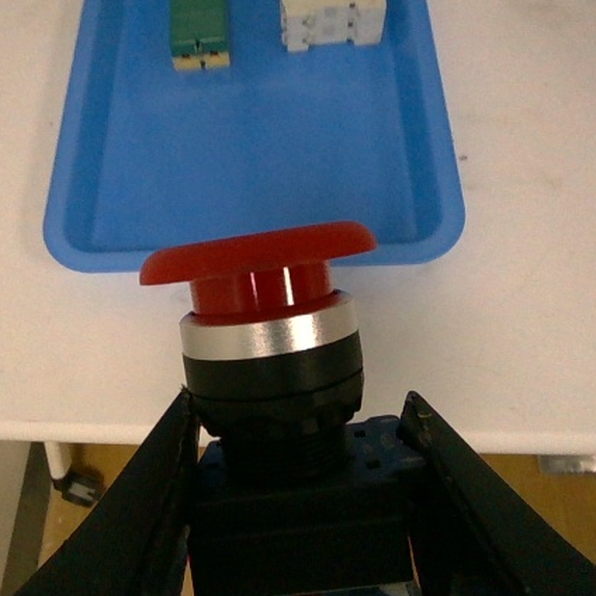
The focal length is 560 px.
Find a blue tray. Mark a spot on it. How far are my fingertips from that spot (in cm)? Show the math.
Where the fingertips would meet: at (287, 390), depth: about 10.2 cm
Blue tray: at (274, 141), depth: about 40.1 cm
Forward = object depth - fingertip depth = 40.1 - 10.2 = 29.9 cm
Right of the fingertips: about 1.7 cm
Down from the fingertips: about -11.5 cm
Total distance = sqrt(forward^2 + right^2 + down^2) = sqrt(29.9^2 + 1.7^2 + (-11.5)^2) = 32.1 cm
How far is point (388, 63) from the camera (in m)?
0.420
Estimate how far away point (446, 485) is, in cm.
7.6
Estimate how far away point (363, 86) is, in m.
0.414
